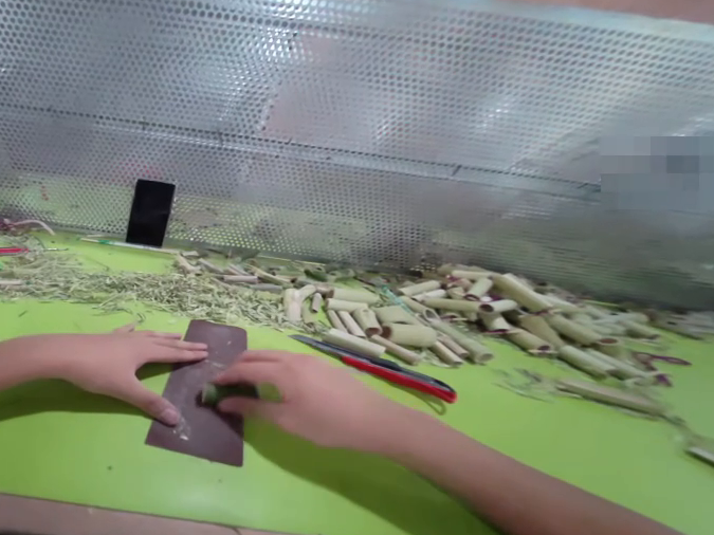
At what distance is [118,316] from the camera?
339 mm

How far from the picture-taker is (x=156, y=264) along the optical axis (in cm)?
51.9

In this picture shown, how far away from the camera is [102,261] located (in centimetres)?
46.4

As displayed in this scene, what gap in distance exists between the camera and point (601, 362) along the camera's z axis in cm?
65.8

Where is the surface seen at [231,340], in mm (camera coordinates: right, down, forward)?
(-131, 116, 391)

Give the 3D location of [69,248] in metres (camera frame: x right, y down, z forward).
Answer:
(-0.467, -0.058, 0.463)

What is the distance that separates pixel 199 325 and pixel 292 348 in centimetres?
12.1

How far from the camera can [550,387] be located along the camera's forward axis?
567 millimetres

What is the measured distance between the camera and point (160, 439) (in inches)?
8.54

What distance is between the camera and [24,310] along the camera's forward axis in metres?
0.270

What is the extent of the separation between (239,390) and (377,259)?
63.9cm

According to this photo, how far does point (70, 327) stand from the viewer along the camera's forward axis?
283 mm

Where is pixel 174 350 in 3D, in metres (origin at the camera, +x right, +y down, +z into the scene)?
(-0.157, 0.107, 0.292)

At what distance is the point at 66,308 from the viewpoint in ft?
1.013

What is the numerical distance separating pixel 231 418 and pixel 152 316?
0.627 ft
